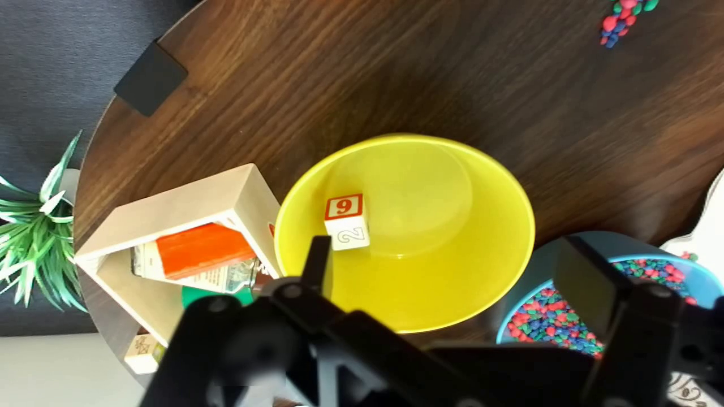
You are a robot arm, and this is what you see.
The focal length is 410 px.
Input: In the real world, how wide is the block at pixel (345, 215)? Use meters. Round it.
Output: 0.03 m
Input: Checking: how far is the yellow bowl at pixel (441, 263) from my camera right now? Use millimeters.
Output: 355 mm
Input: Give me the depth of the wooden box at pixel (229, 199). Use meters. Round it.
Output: 0.28 m
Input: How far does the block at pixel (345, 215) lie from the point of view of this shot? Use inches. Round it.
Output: 12 in
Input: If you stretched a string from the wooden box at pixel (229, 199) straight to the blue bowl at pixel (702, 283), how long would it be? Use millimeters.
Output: 358 mm
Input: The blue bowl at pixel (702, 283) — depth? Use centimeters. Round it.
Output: 32 cm
